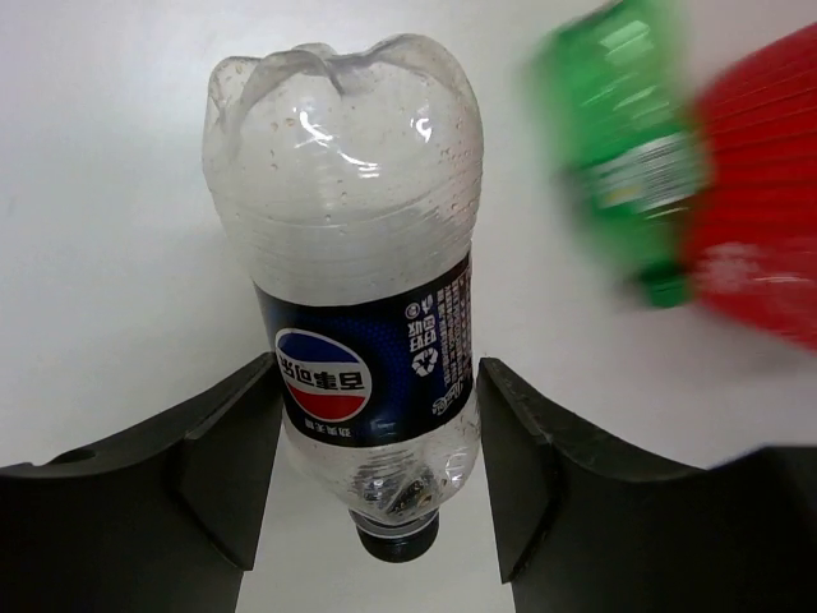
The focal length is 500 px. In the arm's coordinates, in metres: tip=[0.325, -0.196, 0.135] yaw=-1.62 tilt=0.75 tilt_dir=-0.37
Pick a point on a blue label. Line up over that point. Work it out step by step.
Blue label: pixel (378, 373)
Going straight down, the gripper lands at: (380, 367)
Error right in the picture ≈ -0.007 m
Error up in the picture ≈ 0.008 m
Picture right, in the arm's axes = (cos(yaw), sin(yaw)) = (cos(-1.62), sin(-1.62)) = (-0.049, -0.999)
Picture up, in the arm's axes = (-sin(yaw), cos(yaw)) = (0.999, -0.049)
Move = error right · picture right + error up · picture up = -0.007 · (-0.049, -0.999) + 0.008 · (0.999, -0.049) = (0.008, 0.007) m
Target = tip + move = (0.325, -0.196) + (0.008, 0.007) = (0.333, -0.189) m
Distance to move = √(0.008² + 0.007²) = 0.011 m
Lined up before moving (within 0.02 m)? 0.011 < 0.02, so yes
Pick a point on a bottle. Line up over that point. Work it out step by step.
Bottle: pixel (605, 69)
Going straight down, the gripper lands at: (380, 367)
Error right in the picture ≈ 0.146 m
Error up in the picture ≈ 0.120 m
Picture right, in the arm's axes = (cos(yaw), sin(yaw)) = (cos(-1.62), sin(-1.62)) = (-0.049, -0.999)
Picture up, in the arm's axes = (-sin(yaw), cos(yaw)) = (0.999, -0.049)
Move = error right · picture right + error up · picture up = 0.146 · (-0.049, -0.999) + 0.120 · (0.999, -0.049) = (0.113, -0.152) m
Target = tip + move = (0.325, -0.196) + (0.113, -0.152) = (0.438, -0.348) m
Distance to move = √(0.113² + (-0.152)²) = 0.189 m
Lined up before moving (within 0.02 m)? 0.189 ≥ 0.02, so no
